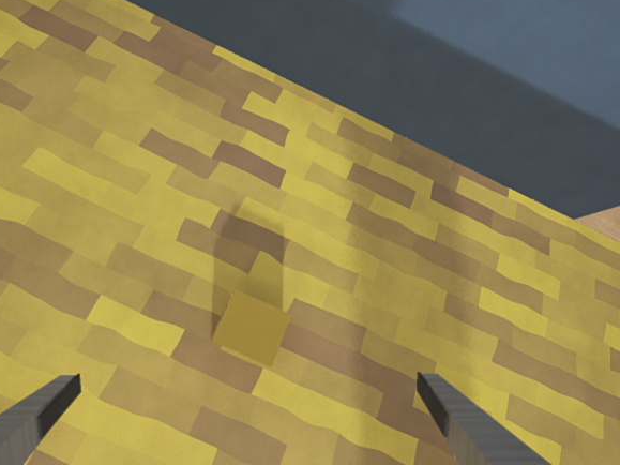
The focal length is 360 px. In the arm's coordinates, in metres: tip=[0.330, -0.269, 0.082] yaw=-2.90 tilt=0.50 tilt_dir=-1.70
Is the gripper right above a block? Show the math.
Block: at (252, 328)
Going straight down, the gripper lands at: (225, 354)
Gap right in the image ≈ 0.014 m
Gap up in the image ≈ 0.016 m
Image right, in the arm's axes = (cos(yaw), sin(yaw)) = (cos(-2.90), sin(-2.90)) = (-0.971, -0.239)
Image up, in the arm's axes = (-sin(yaw), cos(yaw)) = (0.239, -0.971)
Move = gap right × image right + gap up × image up = 0.014 × (-0.971, -0.239) + 0.016 × (0.239, -0.971) = (-0.010, -0.019) m
Goal = tip + move = (0.330, -0.269) + (-0.010, -0.019) = (0.320, -0.288) m
Length of the move = √((-0.010)² + (-0.019)²) = 0.021 m
Lined up (within 0.02 m)? 0.021 ≥ 0.02, so no
